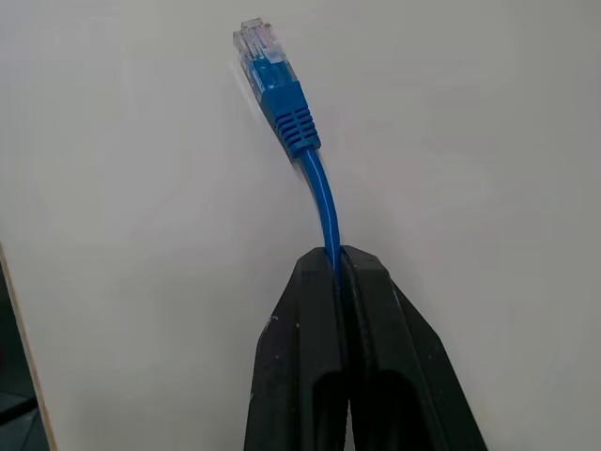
(1) distance from camera to the spot at (357, 225)? Use centimetres. A rough figure will do. Answer in JSON.
Solution: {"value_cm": 12}
(2) depth from camera for the spot at (308, 238)
Use centimetres. A rough figure will do. Answer in JSON.
Solution: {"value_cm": 12}
(3) From this vantage point, how far off is the spot at (281, 106)? Use centimetres. A rough figure will do. Answer in JSON.
Solution: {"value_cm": 11}
